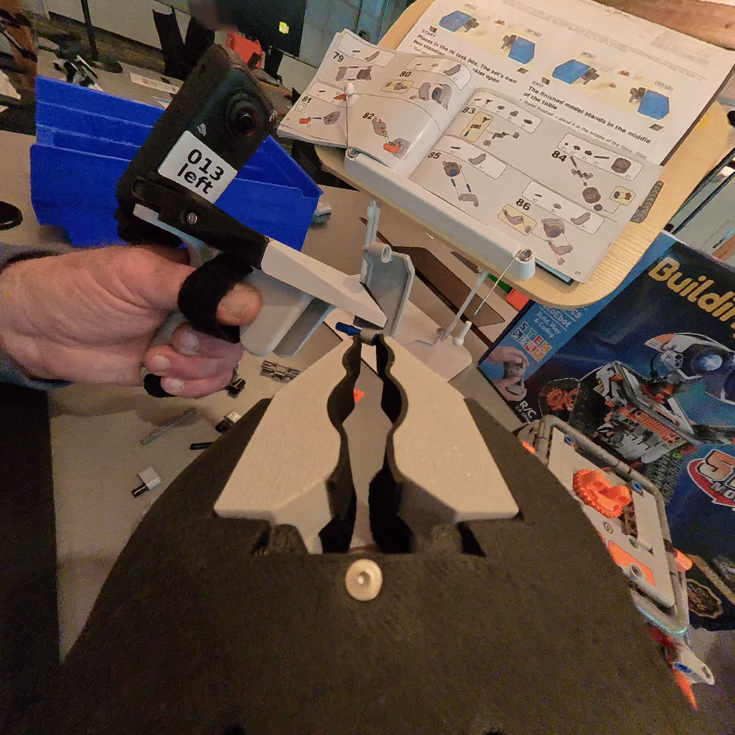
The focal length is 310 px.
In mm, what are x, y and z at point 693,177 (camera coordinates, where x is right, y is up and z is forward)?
(278, 162, 263)

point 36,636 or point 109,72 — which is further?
point 109,72

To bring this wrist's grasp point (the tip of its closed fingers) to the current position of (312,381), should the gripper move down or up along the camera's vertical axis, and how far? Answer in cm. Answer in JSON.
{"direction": "down", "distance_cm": 1.9}

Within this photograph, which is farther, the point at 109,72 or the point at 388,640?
the point at 109,72

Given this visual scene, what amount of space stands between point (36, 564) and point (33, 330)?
4.74 inches

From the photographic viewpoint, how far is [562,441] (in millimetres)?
205

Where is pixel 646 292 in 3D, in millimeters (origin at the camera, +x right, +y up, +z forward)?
(253, 68, 280)

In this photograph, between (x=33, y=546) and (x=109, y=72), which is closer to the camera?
(x=33, y=546)

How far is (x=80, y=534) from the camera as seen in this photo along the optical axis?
183 millimetres

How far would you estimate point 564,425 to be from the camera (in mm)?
218

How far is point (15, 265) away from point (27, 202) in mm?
331

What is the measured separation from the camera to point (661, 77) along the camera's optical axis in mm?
279

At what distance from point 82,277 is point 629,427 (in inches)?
16.85

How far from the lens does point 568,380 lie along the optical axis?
33.8 centimetres

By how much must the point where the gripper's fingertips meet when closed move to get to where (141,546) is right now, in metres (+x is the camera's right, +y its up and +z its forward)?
(-0.042, -0.048, -0.095)

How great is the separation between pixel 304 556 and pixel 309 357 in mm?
299

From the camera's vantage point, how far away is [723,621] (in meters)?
0.256

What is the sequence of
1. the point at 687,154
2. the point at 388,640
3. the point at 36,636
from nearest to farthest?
the point at 388,640 → the point at 36,636 → the point at 687,154

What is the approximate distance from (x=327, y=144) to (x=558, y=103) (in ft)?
0.728

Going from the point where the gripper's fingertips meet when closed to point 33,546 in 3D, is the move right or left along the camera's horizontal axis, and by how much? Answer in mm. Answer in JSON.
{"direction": "left", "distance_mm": 177}

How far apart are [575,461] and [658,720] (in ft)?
0.642

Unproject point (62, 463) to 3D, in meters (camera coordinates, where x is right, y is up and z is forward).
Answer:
(-0.201, -0.063, 0.203)

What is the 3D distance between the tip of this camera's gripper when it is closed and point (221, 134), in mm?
156

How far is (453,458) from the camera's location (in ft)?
0.246

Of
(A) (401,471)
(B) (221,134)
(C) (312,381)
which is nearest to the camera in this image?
(A) (401,471)

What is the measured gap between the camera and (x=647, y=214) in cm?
26.2

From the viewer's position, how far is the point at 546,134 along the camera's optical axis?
11.12 inches
